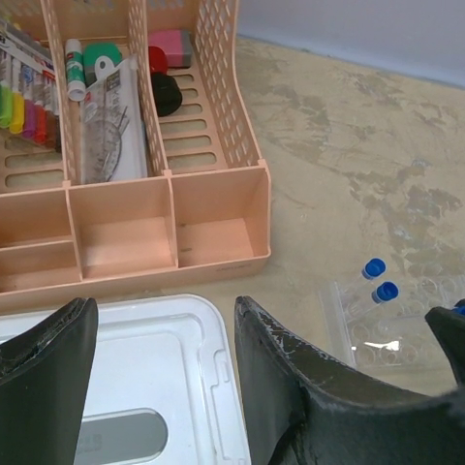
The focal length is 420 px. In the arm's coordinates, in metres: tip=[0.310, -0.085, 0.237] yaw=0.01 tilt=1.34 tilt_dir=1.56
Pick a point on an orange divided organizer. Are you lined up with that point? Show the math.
Orange divided organizer: at (201, 213)
Spot straight below the gripper: (152, 394)
Offset right in the picture ≈ 0.040 m
Offset up in the picture ≈ 0.161 m
Picture right, in the arm's axes = (cos(yaw), sin(yaw)) = (cos(0.01), sin(0.01)) = (1.000, 0.010)
Picture up, in the arm's axes = (-sin(yaw), cos(yaw)) = (-0.010, 1.000)
Move = offset right × picture right + offset up × picture up = 0.040 × (1.000, 0.010) + 0.161 × (-0.010, 1.000) = (0.038, 0.161) m
New position = tip + move = (0.310, -0.085) + (0.038, 0.161) = (0.348, 0.076) m
Distance to move = √(0.038² + 0.161²) = 0.165 m
Lined up (within 0.02 m)? 0.165 ≥ 0.02, so no
